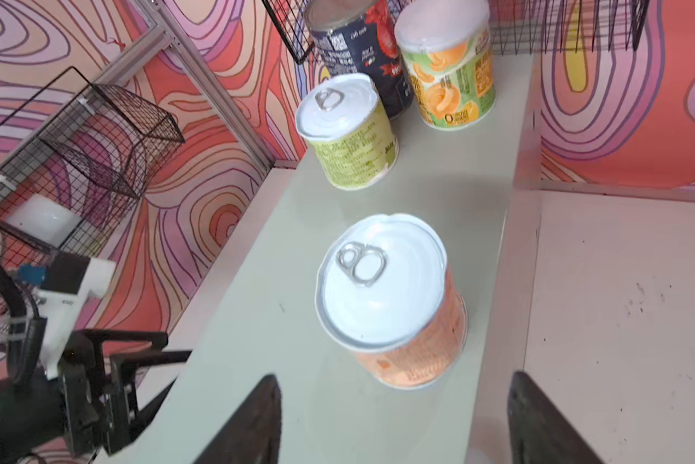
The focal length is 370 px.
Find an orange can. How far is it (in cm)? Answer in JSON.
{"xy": [388, 303], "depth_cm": 18.9}
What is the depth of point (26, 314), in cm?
28.6
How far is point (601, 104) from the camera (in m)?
0.568
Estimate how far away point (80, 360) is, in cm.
32.2
